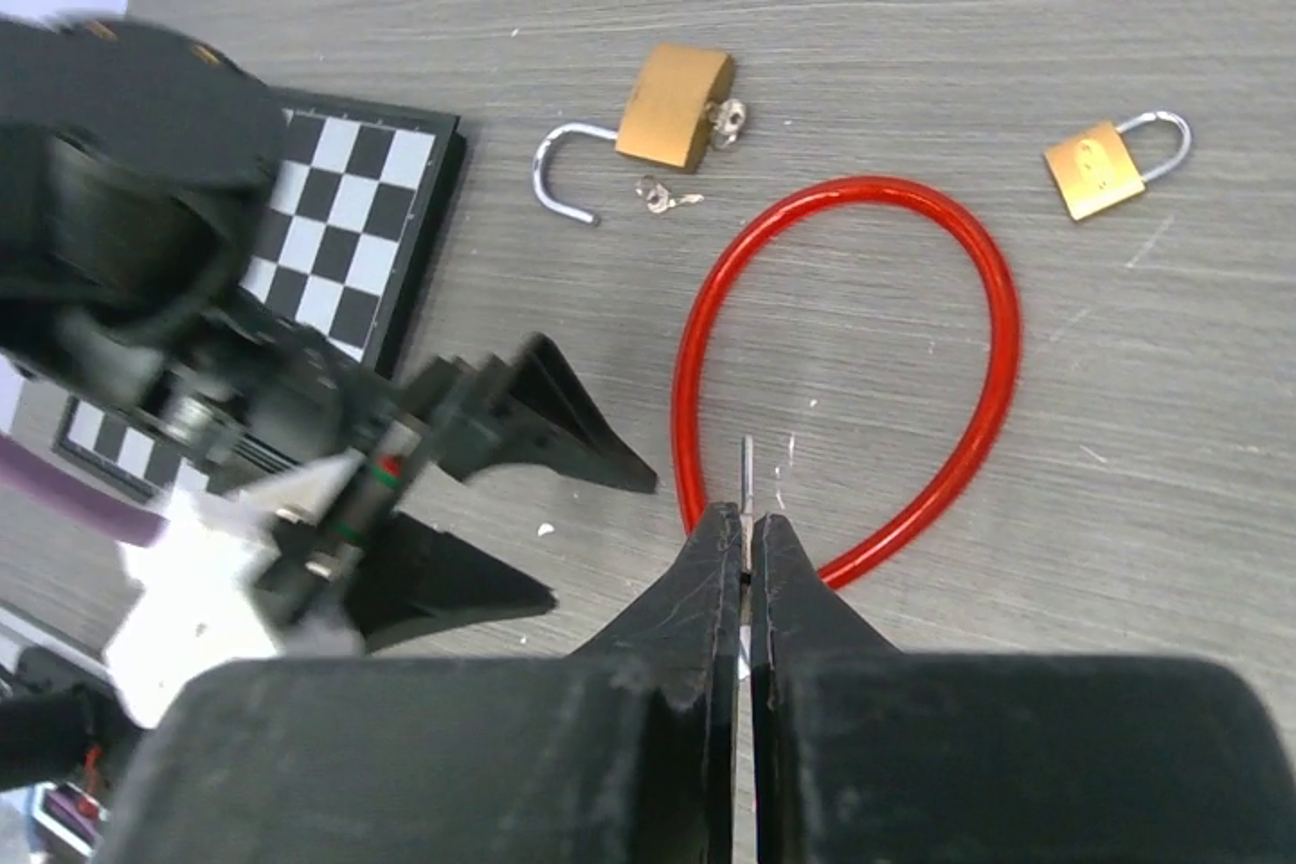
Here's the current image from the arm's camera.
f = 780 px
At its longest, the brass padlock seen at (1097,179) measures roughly 6 centimeters.
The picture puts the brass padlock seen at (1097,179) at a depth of 34 centimeters.
